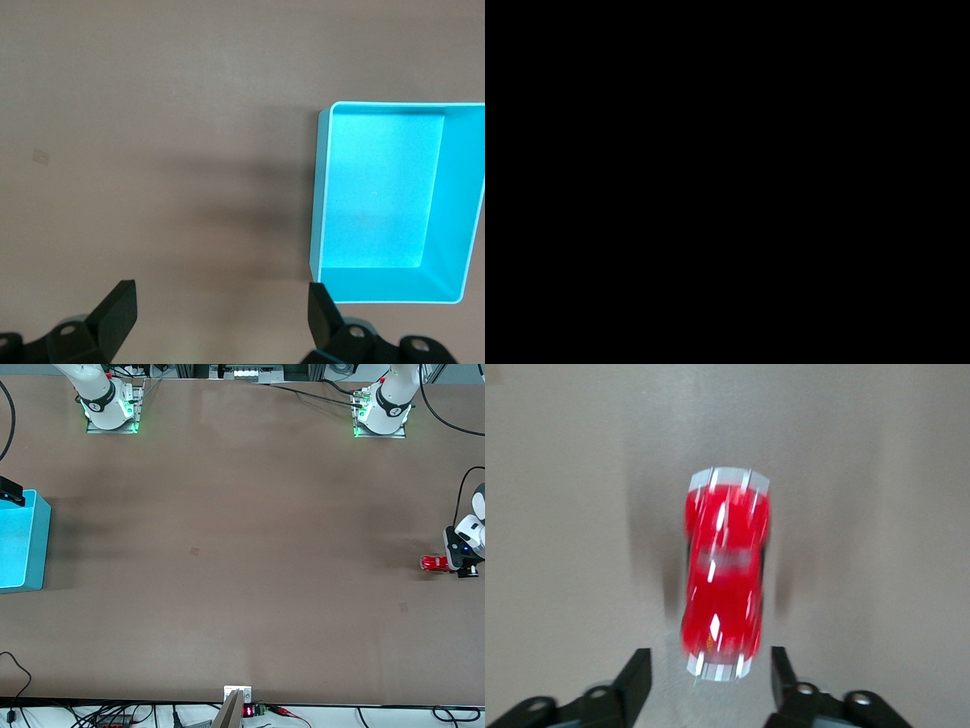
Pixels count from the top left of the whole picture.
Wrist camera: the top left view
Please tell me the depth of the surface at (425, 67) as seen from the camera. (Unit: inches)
19.4 inches.

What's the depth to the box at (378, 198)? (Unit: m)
0.542 meters.

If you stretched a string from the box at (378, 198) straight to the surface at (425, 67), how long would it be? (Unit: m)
0.236 meters.

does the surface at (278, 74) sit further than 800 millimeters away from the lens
No.

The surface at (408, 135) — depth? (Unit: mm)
516 millimeters.

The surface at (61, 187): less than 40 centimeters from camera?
No.

